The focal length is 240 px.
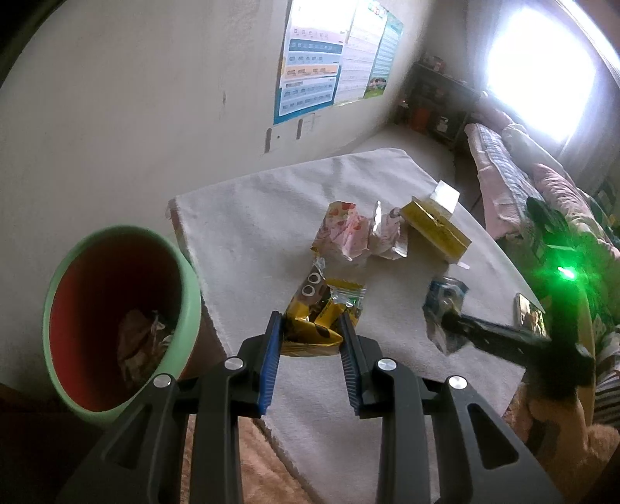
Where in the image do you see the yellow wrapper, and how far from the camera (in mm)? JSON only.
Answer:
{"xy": [314, 330], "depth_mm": 106}

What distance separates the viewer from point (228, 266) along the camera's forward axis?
26.9cm

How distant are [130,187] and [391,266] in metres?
0.483

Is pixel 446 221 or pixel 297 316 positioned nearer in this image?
pixel 297 316

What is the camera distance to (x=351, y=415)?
19.4 cm

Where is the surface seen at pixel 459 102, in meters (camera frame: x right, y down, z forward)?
(1.495, -1.592, 1.634)

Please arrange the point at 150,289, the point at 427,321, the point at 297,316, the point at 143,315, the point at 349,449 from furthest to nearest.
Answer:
1. the point at 143,315
2. the point at 150,289
3. the point at 427,321
4. the point at 349,449
5. the point at 297,316

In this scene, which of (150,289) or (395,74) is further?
(395,74)

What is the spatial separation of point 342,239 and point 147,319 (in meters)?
0.347

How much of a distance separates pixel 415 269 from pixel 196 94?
51.7cm

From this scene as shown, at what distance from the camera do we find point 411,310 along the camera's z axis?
10.88 inches

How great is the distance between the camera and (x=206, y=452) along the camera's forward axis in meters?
0.038

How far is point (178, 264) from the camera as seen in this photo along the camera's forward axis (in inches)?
8.70

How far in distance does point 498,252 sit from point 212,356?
0.537 m

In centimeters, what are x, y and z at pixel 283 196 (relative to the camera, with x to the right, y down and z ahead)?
(-4.1, -10.0, 35.7)

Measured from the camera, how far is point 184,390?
0.214ft

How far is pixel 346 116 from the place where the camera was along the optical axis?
103.6 centimetres

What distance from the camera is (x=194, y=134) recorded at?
1.379 ft
